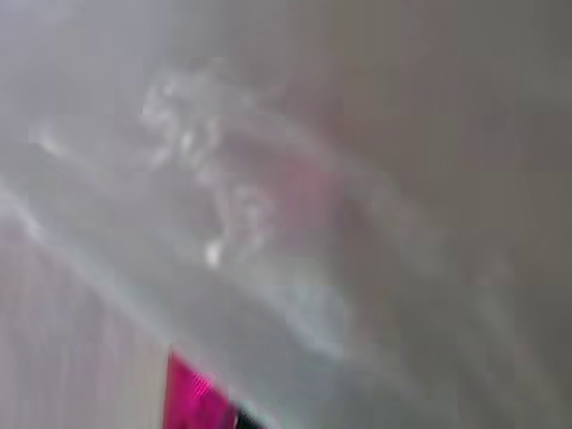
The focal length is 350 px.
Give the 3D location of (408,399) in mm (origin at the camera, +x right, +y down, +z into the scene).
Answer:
(44, 64, 121)

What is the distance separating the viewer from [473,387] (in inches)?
4.52

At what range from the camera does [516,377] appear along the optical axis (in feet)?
0.36

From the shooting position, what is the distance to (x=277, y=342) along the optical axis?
14.0 centimetres

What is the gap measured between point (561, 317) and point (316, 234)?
0.08 meters

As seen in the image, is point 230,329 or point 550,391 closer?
point 550,391

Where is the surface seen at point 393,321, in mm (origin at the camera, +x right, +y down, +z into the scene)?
(41, 38, 126)

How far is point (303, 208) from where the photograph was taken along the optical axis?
0.472 feet

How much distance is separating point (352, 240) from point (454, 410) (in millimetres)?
66

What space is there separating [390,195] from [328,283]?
0.04m

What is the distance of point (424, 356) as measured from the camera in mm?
121

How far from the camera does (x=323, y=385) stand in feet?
0.43

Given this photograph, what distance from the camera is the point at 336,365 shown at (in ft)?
0.43

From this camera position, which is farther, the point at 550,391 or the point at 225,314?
the point at 225,314

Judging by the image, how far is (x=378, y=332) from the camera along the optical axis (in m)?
0.13

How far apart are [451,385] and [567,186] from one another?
4.03 inches

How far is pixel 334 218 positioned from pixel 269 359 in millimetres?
62

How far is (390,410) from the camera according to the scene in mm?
123

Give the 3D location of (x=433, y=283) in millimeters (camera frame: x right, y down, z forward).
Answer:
(54, 24, 123)

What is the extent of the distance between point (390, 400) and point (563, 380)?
5.2 cm
